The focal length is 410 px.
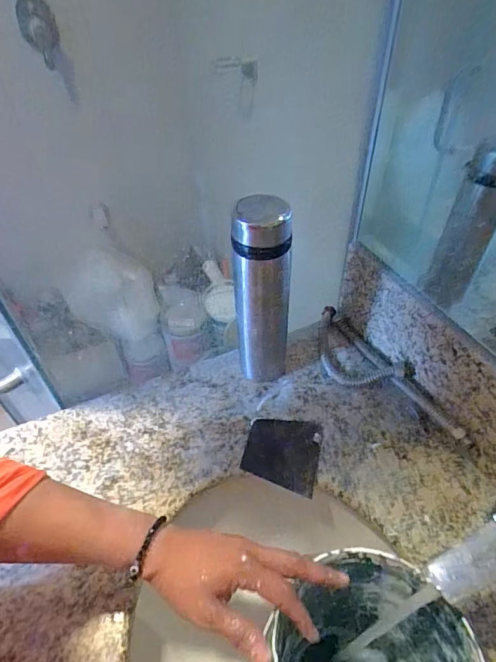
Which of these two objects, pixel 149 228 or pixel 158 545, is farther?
pixel 149 228

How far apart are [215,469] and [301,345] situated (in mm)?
257

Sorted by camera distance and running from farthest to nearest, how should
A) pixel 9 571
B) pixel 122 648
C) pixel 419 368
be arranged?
1. pixel 419 368
2. pixel 9 571
3. pixel 122 648

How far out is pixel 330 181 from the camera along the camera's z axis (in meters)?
0.741

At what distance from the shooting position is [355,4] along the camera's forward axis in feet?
1.208

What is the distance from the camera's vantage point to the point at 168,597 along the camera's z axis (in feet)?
1.168

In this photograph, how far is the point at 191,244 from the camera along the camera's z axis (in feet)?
4.771

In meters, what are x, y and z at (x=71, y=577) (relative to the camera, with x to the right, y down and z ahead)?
(-0.194, 0.271, 0.449)

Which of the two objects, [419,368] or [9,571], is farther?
[419,368]

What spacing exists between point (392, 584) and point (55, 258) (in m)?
1.443

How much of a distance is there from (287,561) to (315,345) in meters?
0.360

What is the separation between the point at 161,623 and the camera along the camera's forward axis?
1.547ft

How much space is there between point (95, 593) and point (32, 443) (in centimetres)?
22.4

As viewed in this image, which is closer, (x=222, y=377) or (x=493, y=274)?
(x=222, y=377)

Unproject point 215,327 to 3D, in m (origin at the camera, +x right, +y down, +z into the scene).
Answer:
(-0.118, -0.013, 1.495)

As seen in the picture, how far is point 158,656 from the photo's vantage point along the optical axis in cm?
45.4

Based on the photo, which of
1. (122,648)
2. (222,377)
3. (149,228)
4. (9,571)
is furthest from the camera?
(149,228)

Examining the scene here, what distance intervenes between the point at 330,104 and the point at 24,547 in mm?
595

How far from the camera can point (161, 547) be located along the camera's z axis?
0.374 meters

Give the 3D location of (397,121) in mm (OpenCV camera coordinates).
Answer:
(238, -335, 651)

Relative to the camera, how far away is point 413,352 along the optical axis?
56.4cm

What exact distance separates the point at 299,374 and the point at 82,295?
117.7 centimetres

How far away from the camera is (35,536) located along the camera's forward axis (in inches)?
13.77
